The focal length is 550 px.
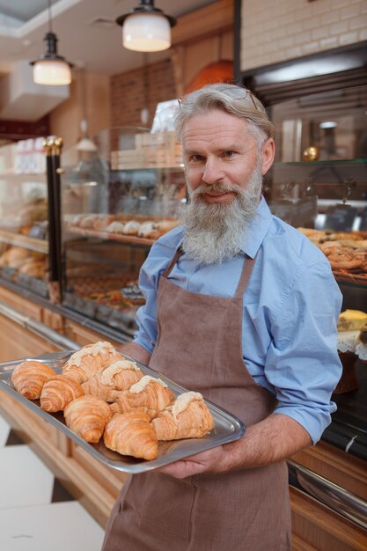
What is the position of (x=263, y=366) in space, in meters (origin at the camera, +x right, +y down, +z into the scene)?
(0.19, 0.22, 1.33)

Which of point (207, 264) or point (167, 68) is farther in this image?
point (167, 68)

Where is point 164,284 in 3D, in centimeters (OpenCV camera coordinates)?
(-5, 3, 154)

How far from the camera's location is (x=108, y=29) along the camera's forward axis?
22.1 ft

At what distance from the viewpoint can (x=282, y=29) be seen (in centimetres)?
311

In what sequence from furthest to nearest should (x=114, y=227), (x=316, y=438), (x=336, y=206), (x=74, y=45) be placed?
(x=74, y=45) → (x=114, y=227) → (x=336, y=206) → (x=316, y=438)

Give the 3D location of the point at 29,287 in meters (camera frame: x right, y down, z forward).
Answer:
(-1.12, 0.09, 4.03)

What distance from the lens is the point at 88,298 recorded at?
3398 mm

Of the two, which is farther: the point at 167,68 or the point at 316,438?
the point at 167,68

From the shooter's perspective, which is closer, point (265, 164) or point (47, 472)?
point (265, 164)

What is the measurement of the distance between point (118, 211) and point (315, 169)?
4.27ft

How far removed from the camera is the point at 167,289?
152 centimetres

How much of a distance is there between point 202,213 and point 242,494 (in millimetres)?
718

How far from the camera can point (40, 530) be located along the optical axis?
274 centimetres

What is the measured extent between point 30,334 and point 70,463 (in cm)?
105

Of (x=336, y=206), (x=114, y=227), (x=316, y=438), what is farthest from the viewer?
(x=114, y=227)

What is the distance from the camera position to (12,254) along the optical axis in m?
4.57

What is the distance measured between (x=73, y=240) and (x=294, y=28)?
71.7 inches

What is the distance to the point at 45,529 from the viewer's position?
8.99 feet

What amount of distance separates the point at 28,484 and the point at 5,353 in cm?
133

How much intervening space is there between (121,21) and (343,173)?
6.66ft

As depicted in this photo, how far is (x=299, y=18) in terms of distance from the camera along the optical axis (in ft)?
9.86

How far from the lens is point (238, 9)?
11.2 ft
